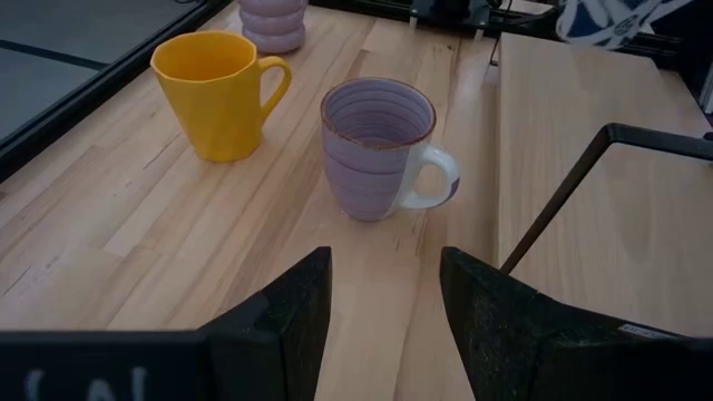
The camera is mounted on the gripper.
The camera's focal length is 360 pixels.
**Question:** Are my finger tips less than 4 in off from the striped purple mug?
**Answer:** no

